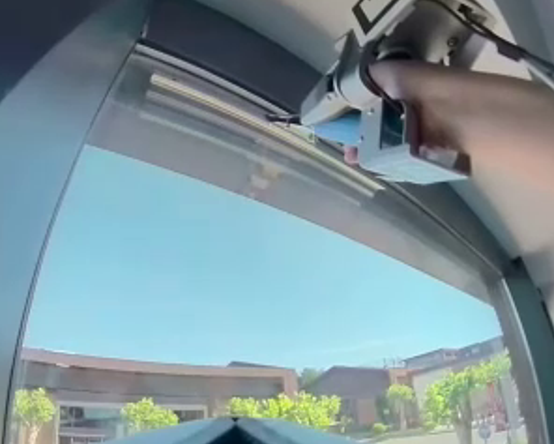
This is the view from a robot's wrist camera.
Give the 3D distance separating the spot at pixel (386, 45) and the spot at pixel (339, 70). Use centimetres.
approx 3.9 centimetres
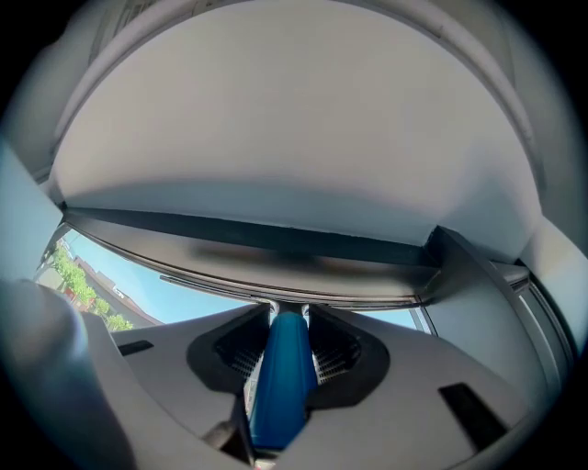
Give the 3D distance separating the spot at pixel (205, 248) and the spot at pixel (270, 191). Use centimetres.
approx 10.9 centimetres
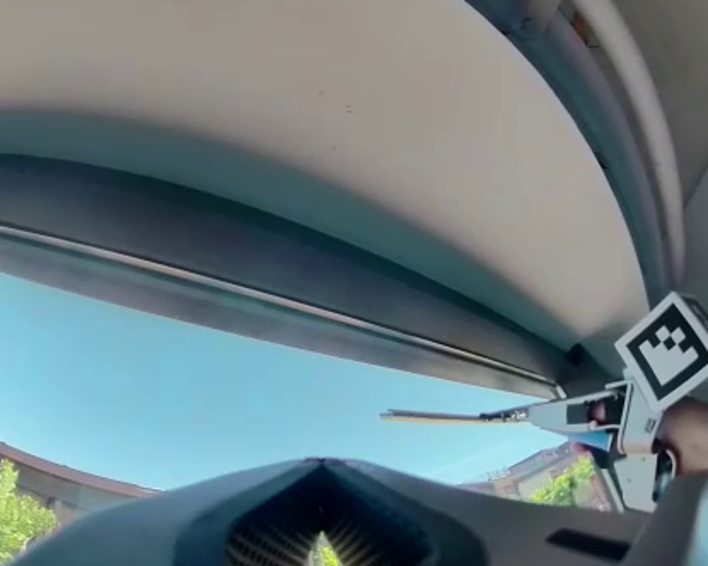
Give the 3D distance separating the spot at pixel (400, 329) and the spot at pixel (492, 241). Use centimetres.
approx 18.8 centimetres
